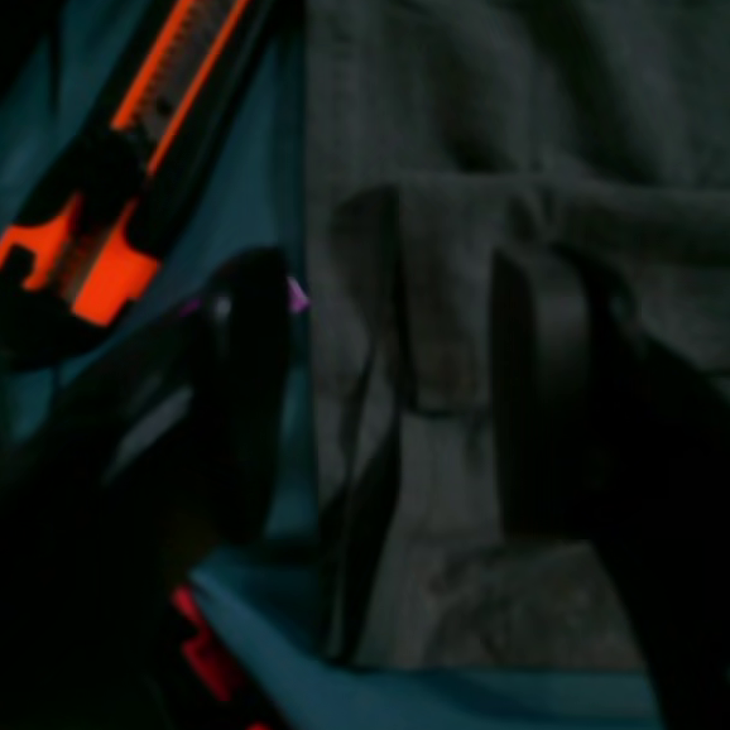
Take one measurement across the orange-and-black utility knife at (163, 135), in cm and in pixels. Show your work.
True span ≈ 3.6 cm
Edges: (100, 96), (212, 165)
Apparent span = √((212 − 100)² + (165 − 96)²) = 132 px
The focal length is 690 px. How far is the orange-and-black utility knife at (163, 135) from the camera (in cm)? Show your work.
Depth = focal length × true span / apparent span = 690 × 3.6 / 132 = 18.8 cm
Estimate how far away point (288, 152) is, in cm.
20.8
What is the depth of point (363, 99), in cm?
20.6
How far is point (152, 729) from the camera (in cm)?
18.1
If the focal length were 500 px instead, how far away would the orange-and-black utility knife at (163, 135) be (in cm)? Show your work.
Depth = focal length × true span / apparent span = 500 × 3.6 / 132 = 13.6 cm
